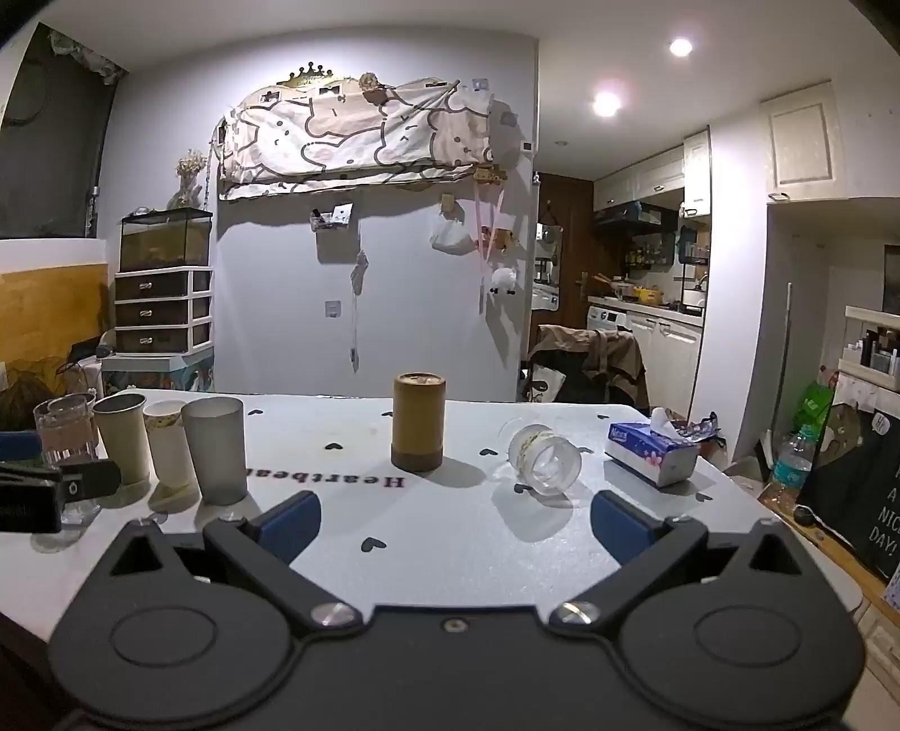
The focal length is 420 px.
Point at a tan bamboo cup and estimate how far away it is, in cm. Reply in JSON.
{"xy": [418, 420], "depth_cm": 52.5}
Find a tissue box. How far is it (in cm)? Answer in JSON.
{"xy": [655, 452], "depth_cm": 50.2}
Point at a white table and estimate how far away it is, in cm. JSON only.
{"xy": [450, 562], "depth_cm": 36.1}
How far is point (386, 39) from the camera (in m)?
1.083
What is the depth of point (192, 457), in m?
0.394
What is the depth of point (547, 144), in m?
2.417
